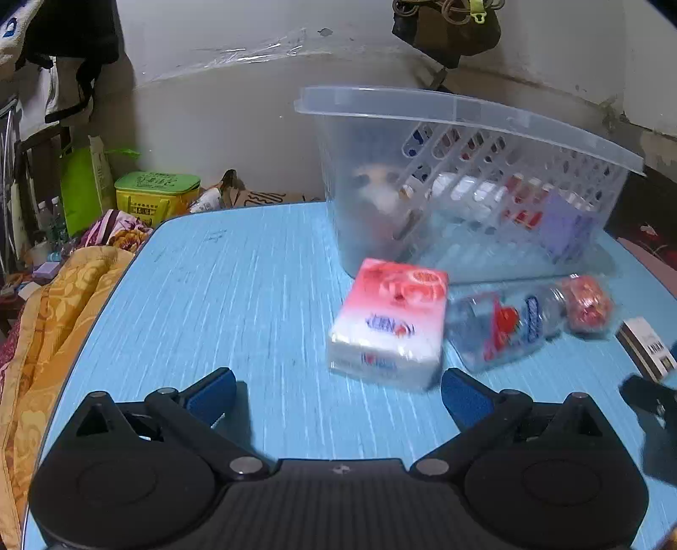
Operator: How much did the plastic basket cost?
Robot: Can't tell from the photo.
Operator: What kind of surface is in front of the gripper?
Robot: It is a light blue tabletop with a streaky pattern.
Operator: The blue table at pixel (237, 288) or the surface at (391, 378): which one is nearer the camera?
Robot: The surface at (391, 378)
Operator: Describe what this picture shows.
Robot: A black gripper with two fingers is in front of a pink and white packet, a clear plastic bottle and a see-through plastic basket holding various items, with some clutter and a plain wall behind.
